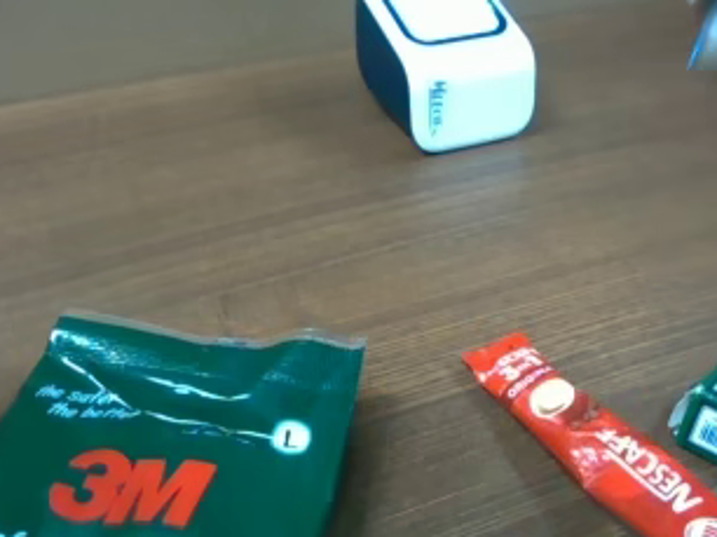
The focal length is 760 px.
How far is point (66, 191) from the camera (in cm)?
46.0
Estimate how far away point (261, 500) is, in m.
0.256
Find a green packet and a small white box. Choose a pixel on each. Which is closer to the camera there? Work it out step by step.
Green packet: at (139, 507), depth ≈ 25.6 cm
Small white box: at (439, 41), depth ≈ 46.7 cm
Comparison: 25.6 < 46.7
Closer: green packet
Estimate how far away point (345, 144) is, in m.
0.498
